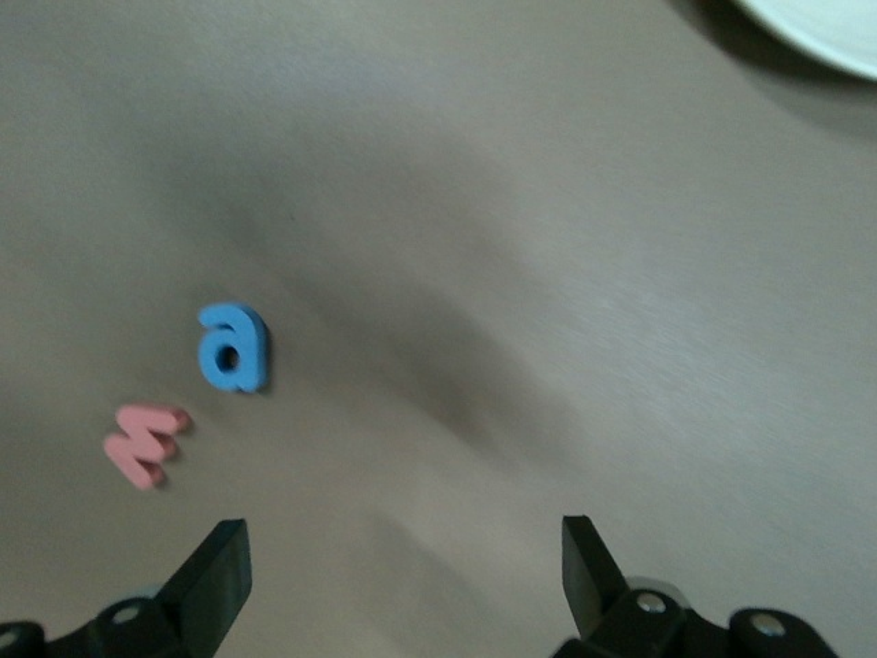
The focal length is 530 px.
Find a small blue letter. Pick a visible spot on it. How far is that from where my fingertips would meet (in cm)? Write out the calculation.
Where the fingertips would meet: pixel (406, 524), depth ≈ 16.4 cm
Small blue letter: pixel (233, 352), depth ≈ 21.1 cm
Ahead = object depth - fingertip depth = 21.1 - 16.4 = 4.7 cm
Right of the fingertips ≈ -7.2 cm
Down from the fingertips ≈ -5.1 cm
Straight-line distance = sqrt(ahead^2 + right^2 + down^2) = sqrt(4.7^2 + (-7.2)^2 + (-5.1)^2) = 10.0 cm
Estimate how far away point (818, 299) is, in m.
0.189
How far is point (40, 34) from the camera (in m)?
0.198
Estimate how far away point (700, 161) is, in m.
0.185
